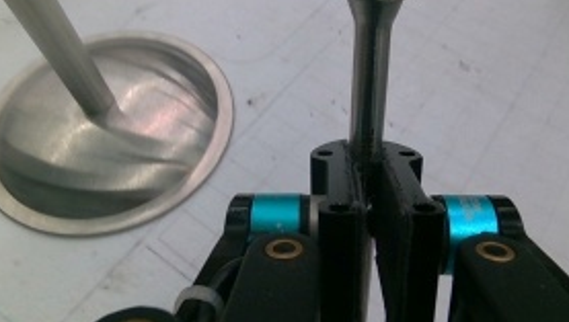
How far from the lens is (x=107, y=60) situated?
290 mm

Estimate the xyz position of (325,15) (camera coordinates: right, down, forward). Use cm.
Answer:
(3.1, -10.7, 32.3)

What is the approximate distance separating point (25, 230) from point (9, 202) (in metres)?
0.02

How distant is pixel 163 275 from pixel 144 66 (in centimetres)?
13.6

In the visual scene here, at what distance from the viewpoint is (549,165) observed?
0.25 meters

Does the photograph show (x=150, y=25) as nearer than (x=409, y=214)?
No

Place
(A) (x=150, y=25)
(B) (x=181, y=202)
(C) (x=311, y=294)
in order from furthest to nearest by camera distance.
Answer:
(A) (x=150, y=25) → (B) (x=181, y=202) → (C) (x=311, y=294)

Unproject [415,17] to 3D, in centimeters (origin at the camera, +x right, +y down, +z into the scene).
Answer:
(9.7, -10.6, 32.1)

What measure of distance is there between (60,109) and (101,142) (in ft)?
0.11

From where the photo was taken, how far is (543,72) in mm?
289

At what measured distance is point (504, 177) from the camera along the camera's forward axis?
24.7 cm

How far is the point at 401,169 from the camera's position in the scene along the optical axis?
90 mm

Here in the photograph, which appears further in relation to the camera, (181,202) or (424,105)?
(424,105)

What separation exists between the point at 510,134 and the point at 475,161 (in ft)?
0.11

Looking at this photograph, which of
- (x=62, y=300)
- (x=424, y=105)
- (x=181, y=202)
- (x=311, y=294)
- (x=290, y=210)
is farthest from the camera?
(x=424, y=105)

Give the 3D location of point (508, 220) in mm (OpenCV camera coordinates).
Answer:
(40, 11, 77)

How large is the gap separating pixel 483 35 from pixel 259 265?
304mm

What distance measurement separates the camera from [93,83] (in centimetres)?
24.1

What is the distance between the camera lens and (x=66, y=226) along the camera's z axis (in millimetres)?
238

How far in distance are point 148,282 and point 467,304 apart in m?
0.19

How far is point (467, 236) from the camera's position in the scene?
71 mm

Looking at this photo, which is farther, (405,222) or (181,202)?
(181,202)

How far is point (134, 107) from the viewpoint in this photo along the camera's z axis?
0.27 metres
